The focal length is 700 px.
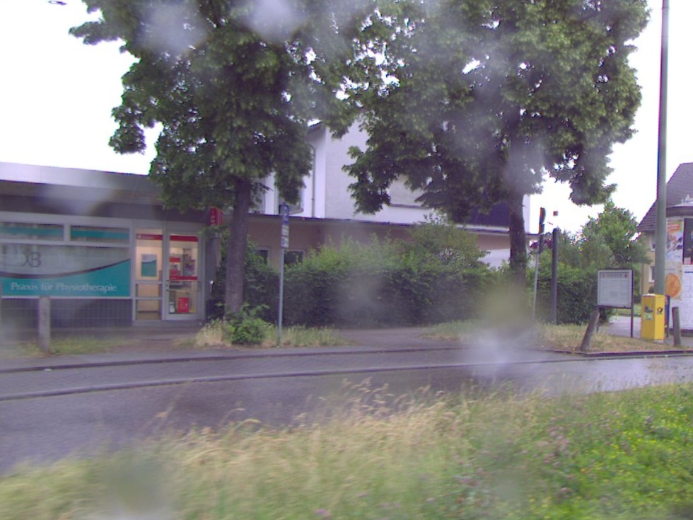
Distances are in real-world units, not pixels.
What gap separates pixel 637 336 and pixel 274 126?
1109 centimetres

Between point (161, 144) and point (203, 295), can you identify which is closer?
point (161, 144)

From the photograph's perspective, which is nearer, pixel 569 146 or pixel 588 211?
pixel 569 146

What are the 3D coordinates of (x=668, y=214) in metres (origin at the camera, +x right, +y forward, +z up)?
(10.61, 22.26, 1.45)

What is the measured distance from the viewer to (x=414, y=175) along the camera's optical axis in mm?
19637

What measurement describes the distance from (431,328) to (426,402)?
40.1 ft

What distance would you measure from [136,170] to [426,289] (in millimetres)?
9580

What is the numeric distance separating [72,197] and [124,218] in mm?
1380

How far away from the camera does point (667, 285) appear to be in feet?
72.7

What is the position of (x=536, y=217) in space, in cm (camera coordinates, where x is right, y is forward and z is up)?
(480, 1723, 103)

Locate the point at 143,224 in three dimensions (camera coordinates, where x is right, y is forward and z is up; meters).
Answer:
(-5.61, 19.89, 0.93)

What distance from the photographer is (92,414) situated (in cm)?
1907

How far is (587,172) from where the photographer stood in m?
18.3

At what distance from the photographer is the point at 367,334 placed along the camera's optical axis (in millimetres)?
17307

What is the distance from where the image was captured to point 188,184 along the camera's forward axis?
599 inches

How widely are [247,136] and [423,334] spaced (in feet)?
22.4

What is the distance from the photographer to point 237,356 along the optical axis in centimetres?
1248

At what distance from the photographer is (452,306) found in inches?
907

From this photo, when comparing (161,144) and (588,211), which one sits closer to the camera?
(161,144)

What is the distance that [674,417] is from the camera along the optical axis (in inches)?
263

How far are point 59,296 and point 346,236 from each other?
11082mm

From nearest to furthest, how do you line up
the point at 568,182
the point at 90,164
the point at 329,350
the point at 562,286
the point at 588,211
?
the point at 329,350
the point at 90,164
the point at 568,182
the point at 562,286
the point at 588,211

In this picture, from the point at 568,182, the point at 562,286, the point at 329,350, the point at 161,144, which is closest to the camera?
the point at 329,350
